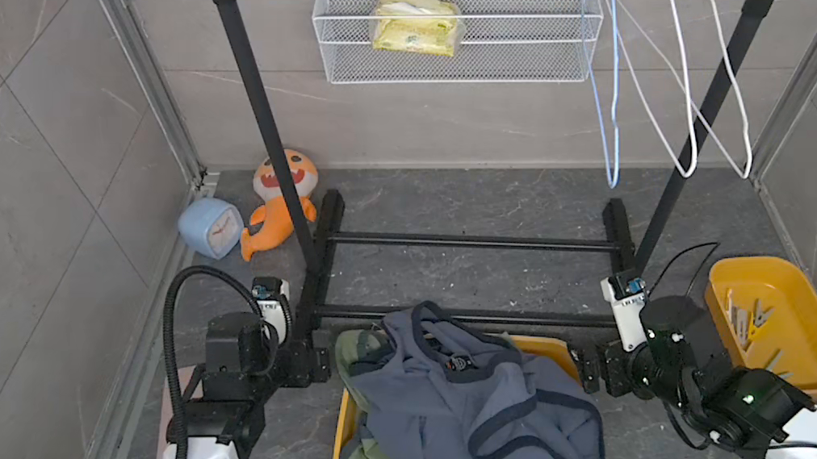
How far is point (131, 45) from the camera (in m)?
1.011
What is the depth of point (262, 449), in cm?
87.3
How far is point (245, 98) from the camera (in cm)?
73.6
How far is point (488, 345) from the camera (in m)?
0.865
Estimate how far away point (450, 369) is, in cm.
79.9
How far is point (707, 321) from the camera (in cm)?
58.9
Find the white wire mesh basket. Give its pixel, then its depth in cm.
(388, 29), 88.2 cm
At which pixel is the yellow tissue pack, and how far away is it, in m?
(405, 21), 0.879 m
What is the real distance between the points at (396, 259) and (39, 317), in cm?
55.1
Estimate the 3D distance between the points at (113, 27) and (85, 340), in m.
0.510
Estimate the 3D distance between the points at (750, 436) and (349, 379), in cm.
51.3
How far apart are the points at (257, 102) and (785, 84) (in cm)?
96.2
